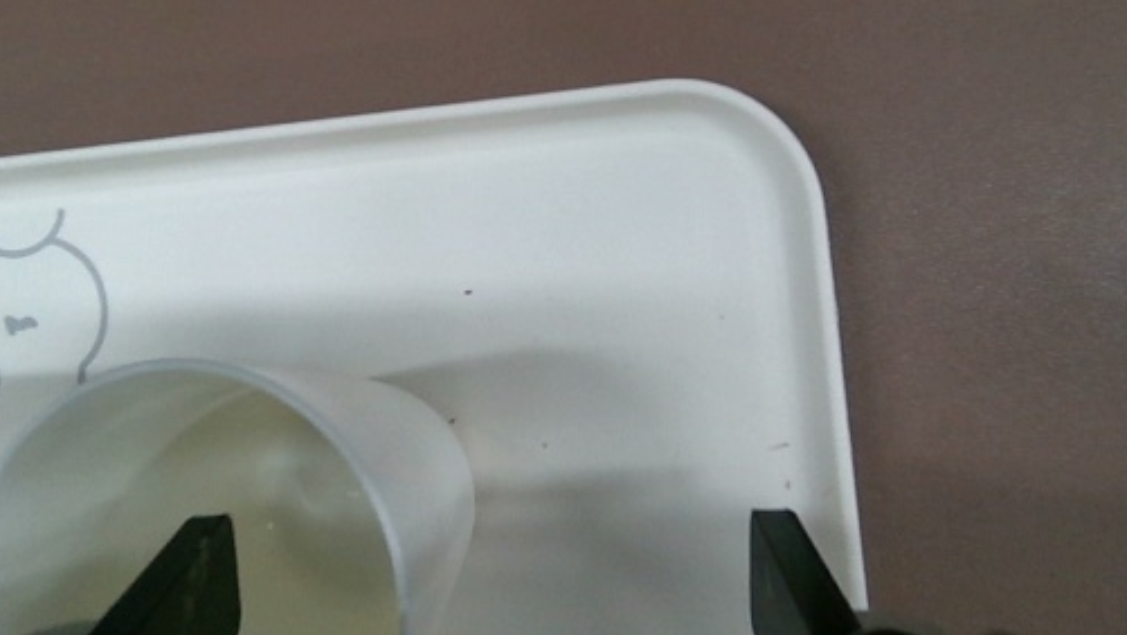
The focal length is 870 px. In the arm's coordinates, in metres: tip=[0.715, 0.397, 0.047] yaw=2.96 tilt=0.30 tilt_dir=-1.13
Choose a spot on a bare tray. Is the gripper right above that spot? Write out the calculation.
Bare tray: at (612, 251)
Going straight down, the gripper lands at: (537, 483)
Offset right in the image ≈ 0.019 m
Offset up in the image ≈ 0.054 m
Image right, in the arm's axes = (cos(yaw), sin(yaw)) = (cos(2.96), sin(2.96)) = (-0.984, 0.181)
Image up, in the arm's axes = (-sin(yaw), cos(yaw)) = (-0.181, -0.984)
Move = offset right × image right + offset up × image up = 0.019 × (-0.984, 0.181) + 0.054 × (-0.181, -0.984) = (-0.028, -0.050) m
New position = tip + move = (0.715, 0.397) + (-0.028, -0.050) = (0.687, 0.347) m
Length of the move = √((-0.028)² + (-0.050)²) = 0.057 m
Lined up (within 0.02 m)? 0.057 ≥ 0.02, so no
